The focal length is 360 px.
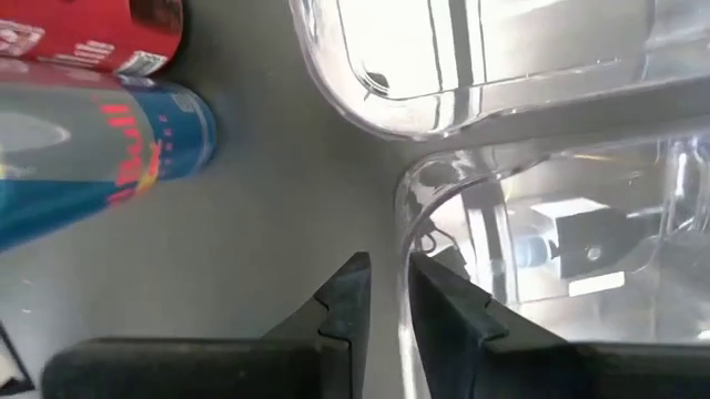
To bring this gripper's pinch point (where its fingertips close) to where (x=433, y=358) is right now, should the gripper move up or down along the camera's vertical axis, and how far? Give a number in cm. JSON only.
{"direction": "down", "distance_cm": 1.8}

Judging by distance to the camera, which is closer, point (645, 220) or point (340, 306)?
point (340, 306)

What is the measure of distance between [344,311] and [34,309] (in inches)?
10.49

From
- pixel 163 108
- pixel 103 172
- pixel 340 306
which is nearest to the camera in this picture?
pixel 340 306

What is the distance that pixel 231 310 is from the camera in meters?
0.231

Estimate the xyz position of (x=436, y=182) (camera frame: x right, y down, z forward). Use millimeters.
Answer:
(46, -11, 210)

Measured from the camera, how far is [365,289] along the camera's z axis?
3.20 inches

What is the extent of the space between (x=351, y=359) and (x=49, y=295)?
261 mm

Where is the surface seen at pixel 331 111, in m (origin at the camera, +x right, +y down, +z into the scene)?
(-0.014, -0.050, 0.199)

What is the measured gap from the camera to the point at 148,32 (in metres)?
0.154

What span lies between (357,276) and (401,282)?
0.146 m

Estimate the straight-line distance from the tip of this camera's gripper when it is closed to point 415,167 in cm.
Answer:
10.8

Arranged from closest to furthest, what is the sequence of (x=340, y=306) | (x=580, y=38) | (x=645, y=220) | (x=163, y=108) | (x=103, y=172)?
(x=340, y=306), (x=103, y=172), (x=163, y=108), (x=580, y=38), (x=645, y=220)

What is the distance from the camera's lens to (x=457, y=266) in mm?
224

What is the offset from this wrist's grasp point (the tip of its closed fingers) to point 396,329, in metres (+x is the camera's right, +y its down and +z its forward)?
(0.015, 0.065, 0.126)

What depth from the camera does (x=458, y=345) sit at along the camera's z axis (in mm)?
68

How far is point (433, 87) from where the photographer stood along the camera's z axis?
0.196 m

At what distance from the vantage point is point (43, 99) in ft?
0.306

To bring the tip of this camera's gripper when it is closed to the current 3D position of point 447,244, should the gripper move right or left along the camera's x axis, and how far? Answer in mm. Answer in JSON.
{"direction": "right", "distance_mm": 45}

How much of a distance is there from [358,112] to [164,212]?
0.129 metres

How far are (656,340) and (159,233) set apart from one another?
327 millimetres

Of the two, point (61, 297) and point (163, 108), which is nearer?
point (163, 108)

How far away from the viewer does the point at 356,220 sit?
21.5cm

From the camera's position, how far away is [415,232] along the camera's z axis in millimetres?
218

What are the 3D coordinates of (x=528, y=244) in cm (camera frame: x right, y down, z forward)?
(10.5, 2.6, 22.0)

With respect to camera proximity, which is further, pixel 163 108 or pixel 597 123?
pixel 597 123

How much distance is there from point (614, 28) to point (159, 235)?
280mm
